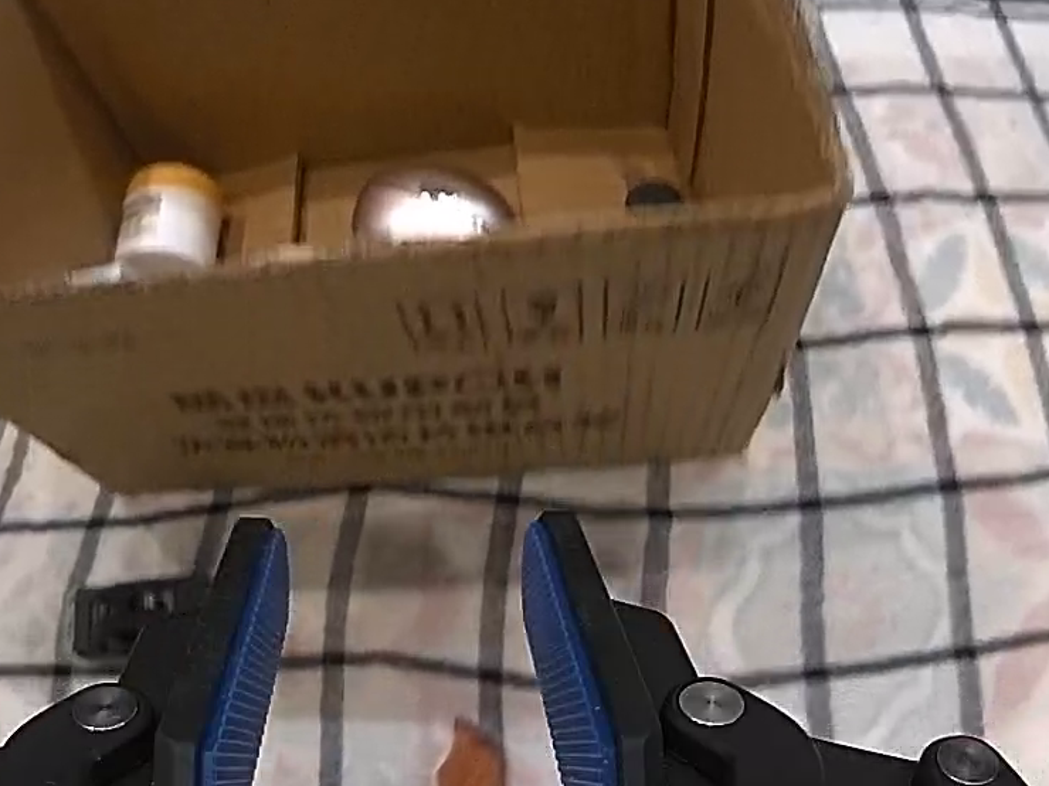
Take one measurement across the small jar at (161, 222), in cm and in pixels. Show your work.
Physical span: about 3.9 cm
Edges: (121, 217), (221, 230)
Span in pixels = sqrt((221 - 121)^2 + (230 - 217)^2) = 101 px
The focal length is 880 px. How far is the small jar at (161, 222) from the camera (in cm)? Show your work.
Distance = focal length * physical span / span in pixels = 880 * 3.9 / 101 = 34.0 cm
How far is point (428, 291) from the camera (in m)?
0.181
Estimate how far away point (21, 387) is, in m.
0.228
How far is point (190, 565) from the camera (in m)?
0.302
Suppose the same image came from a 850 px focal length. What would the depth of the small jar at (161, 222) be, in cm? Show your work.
Distance = focal length * physical span / span in pixels = 850 * 3.9 / 101 = 32.8 cm
